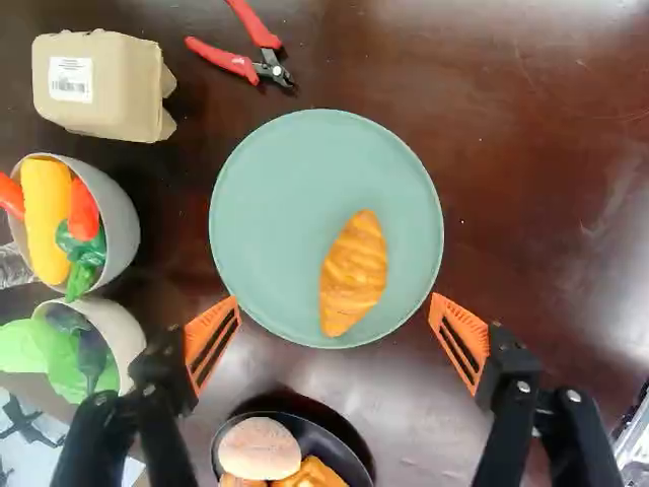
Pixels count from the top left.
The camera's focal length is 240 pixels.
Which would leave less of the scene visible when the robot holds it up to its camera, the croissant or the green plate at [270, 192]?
the green plate
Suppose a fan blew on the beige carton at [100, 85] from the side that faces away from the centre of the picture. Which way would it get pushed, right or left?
right
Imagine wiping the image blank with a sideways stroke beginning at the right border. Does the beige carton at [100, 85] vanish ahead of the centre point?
no
